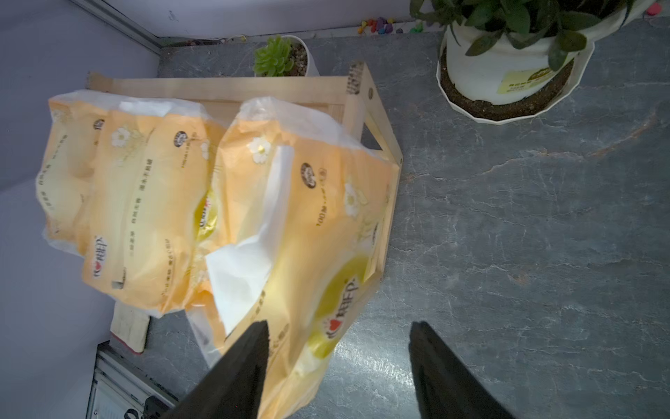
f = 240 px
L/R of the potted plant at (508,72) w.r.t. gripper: right
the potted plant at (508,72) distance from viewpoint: 22.8 cm
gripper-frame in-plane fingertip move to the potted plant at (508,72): right by 16.5 cm and up by 9.2 cm
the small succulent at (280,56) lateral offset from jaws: left by 7.9 cm
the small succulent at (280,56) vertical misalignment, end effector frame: up by 11.2 cm
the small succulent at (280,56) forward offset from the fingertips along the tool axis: 30.1 cm
